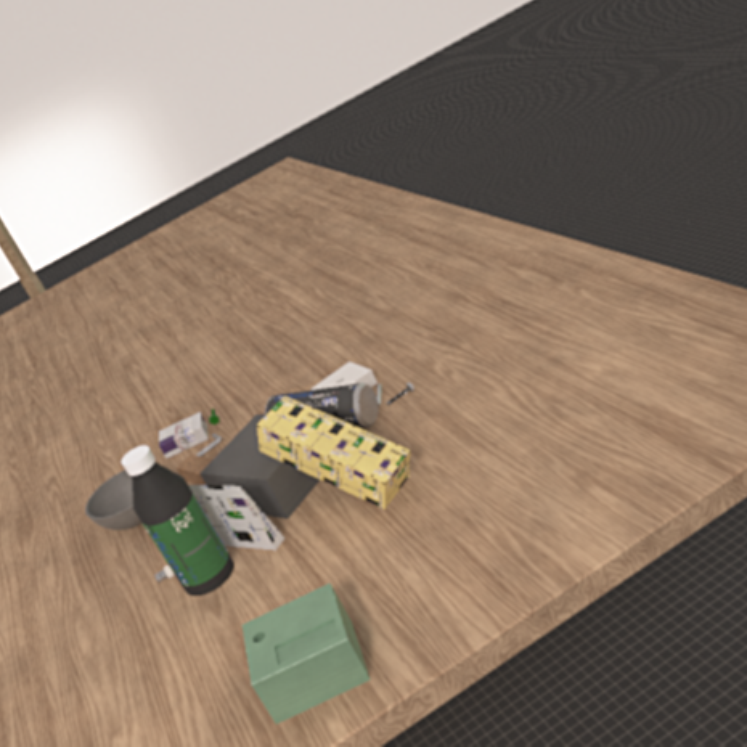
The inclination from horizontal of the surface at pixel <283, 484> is 90 degrees.
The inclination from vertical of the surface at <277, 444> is 1 degree.
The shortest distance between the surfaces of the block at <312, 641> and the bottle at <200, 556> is 5.6 in.
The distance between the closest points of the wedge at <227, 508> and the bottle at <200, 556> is 0.6 in.
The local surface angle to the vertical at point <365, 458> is 64 degrees.
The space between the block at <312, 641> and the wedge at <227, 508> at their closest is 6.1 in.
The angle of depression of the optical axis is 27 degrees.
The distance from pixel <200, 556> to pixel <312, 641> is 8.4 in.
